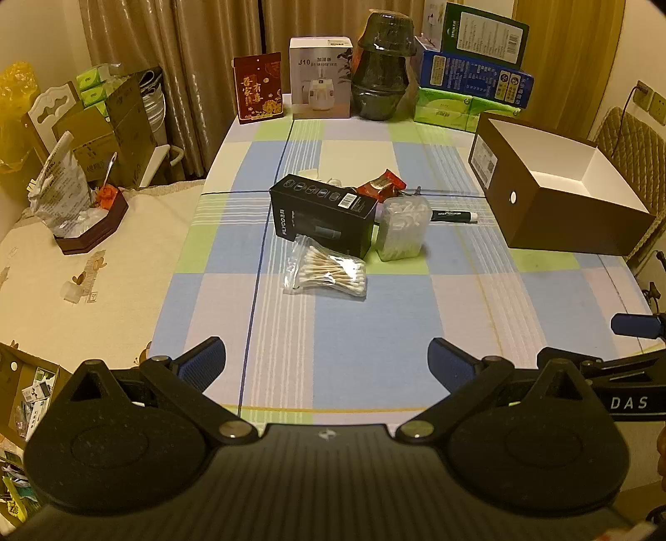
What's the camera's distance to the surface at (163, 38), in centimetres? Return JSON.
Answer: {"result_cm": 105.5}
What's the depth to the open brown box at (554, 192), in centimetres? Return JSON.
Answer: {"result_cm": 32.4}
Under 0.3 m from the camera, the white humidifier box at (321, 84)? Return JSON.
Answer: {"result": false}
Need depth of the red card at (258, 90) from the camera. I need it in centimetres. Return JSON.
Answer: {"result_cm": 57.8}
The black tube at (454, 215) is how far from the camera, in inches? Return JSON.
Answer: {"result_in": 17.5}
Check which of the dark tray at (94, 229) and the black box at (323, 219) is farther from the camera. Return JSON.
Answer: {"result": "dark tray"}
